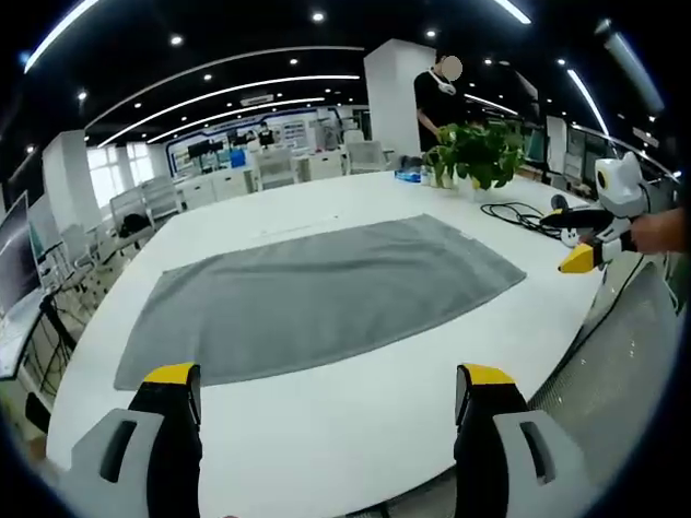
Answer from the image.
Question: Give me the depth of the point at x=183, y=329. In centimeters, please. No need to be exact.
Answer: 29 centimetres

Question: What is the depth value of the point at x=388, y=379, in centimeters? No need to be exact.
Answer: 22 centimetres

Question: If I'm looking through this camera, how far away is the point at x=407, y=81, in centimeters? No need to be exact.
Answer: 253 centimetres

Question: how much further is the point at x=241, y=188 than the point at x=416, y=262 from the cam
In centimeters, please. No need to be exact.
Answer: 208 centimetres

Question: Say the depth of the point at x=443, y=202. In centimeters, please. No need to be exact.
Answer: 73 centimetres

Question: Report the point-to-point distance between the point at x=220, y=175 and the point at x=407, y=81. In centimeters, please. No need to be exact.
Answer: 285 centimetres

Question: How far away does the point at x=220, y=175 sit from the point where this was shot, in centimeters? No need to be exact.
Answer: 237 centimetres

